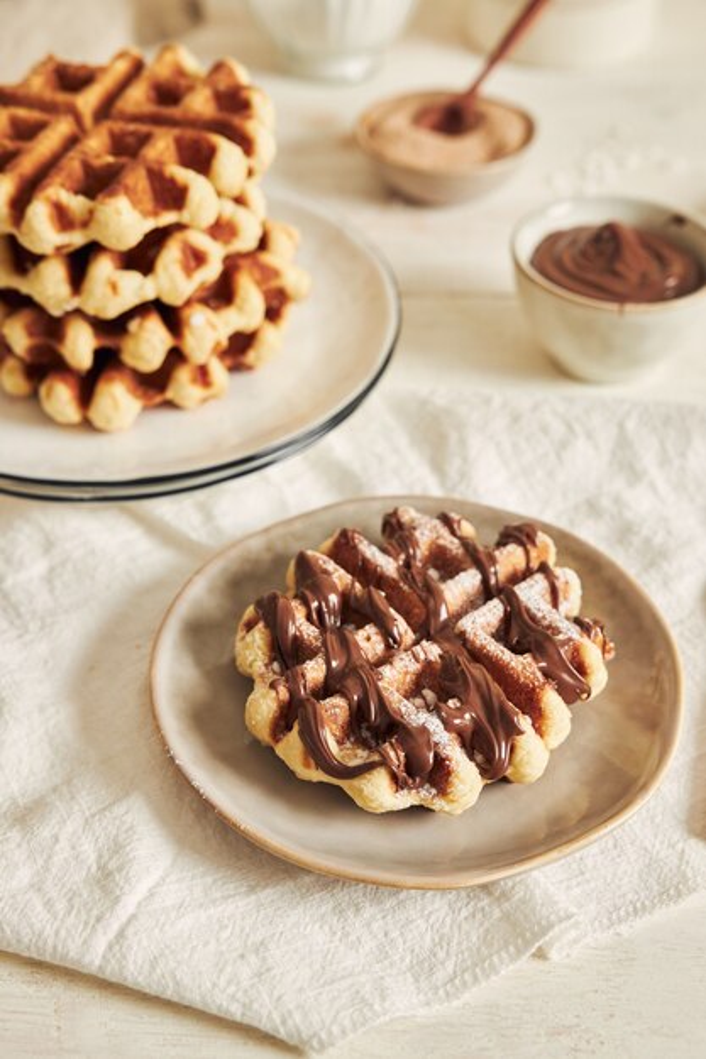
The distance from the camera to the waffle near 422,660 is 62 cm.
The camera sees the spot at pixel 310,88 at a depth of 112 cm.
Depth comparison of the spot at pixel 197,224 and the white ceramic plate near 410,838: the farther is the spot at pixel 197,224.
Looking through the camera, the small white bowl near 437,178 is about 94 cm away.
